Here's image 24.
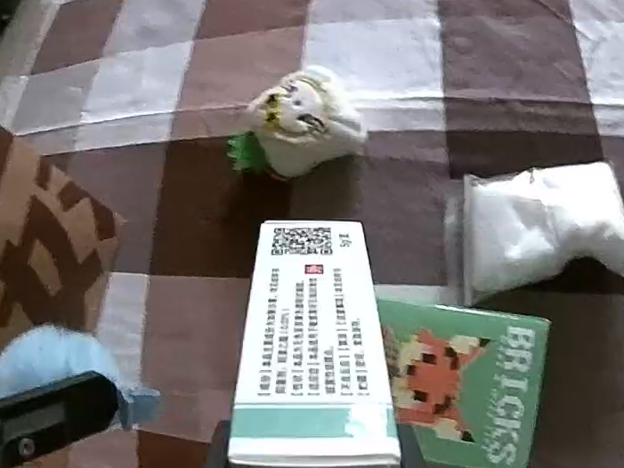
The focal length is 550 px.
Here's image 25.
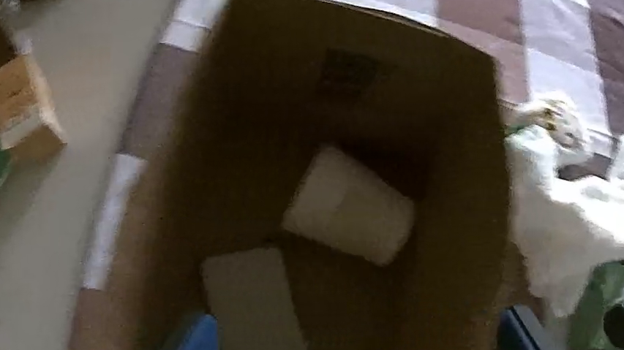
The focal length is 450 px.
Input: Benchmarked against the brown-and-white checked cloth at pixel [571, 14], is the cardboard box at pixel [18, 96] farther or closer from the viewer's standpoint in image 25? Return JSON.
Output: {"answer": "closer"}
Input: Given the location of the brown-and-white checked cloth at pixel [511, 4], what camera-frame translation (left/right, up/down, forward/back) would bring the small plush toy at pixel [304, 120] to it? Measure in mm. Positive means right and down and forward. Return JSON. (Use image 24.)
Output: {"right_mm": 151, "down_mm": -107, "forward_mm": 21}
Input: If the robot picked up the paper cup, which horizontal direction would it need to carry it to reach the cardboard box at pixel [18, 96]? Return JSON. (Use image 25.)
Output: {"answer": "left"}
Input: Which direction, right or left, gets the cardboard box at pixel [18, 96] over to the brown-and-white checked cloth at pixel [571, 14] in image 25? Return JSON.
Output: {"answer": "right"}
